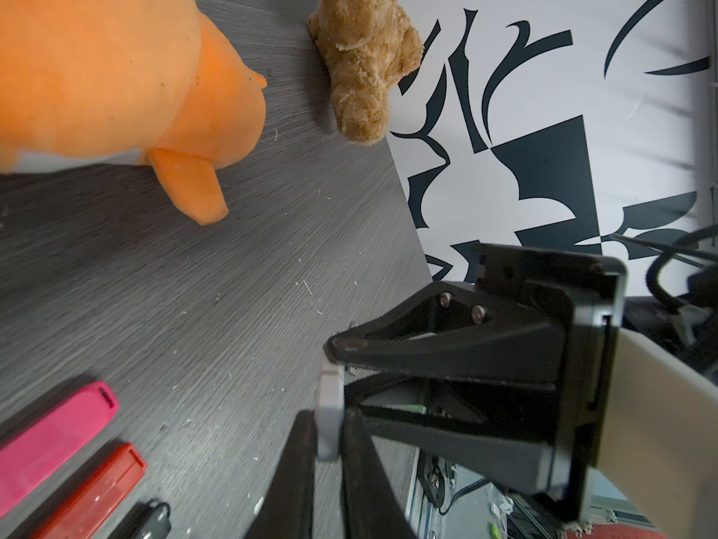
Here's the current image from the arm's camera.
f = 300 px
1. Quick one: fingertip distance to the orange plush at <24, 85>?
Approx. 0.119 m
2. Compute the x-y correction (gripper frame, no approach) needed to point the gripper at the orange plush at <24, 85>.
0.074 m left; 0.090 m up
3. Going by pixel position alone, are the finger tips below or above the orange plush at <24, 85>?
Below
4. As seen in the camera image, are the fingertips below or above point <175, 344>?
Below
